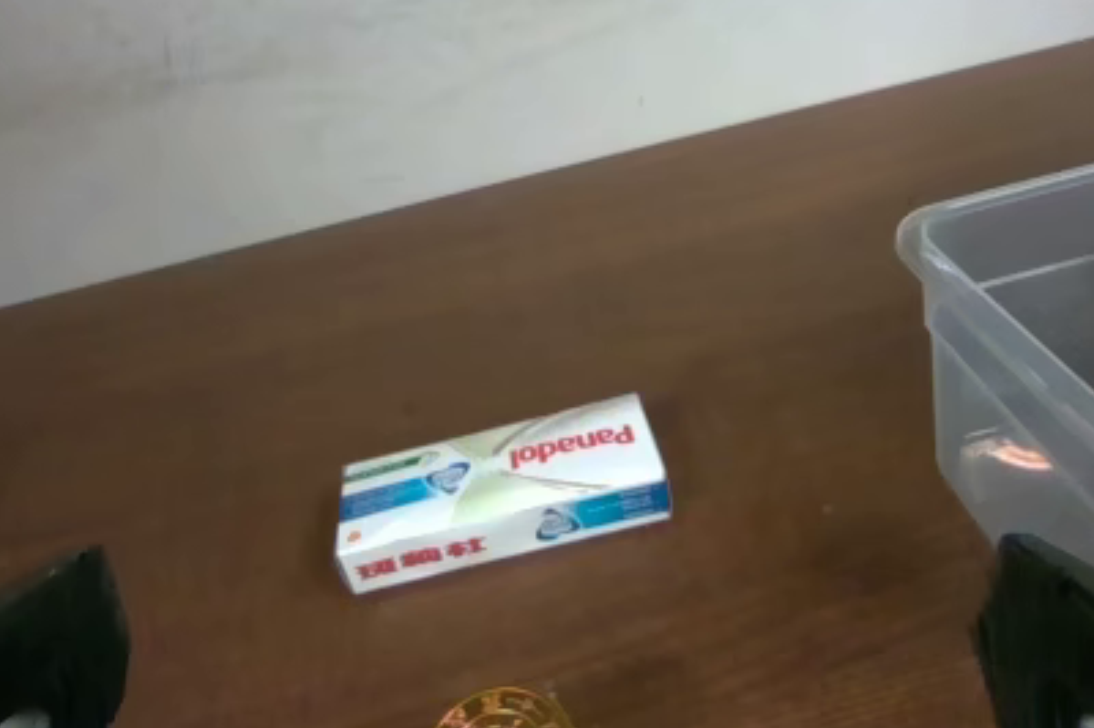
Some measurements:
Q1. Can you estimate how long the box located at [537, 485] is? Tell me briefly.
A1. Judging from the image, the box located at [537, 485] is about 0.122 m long.

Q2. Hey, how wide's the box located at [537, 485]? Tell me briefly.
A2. The box located at [537, 485] has a width of 0.049 m.

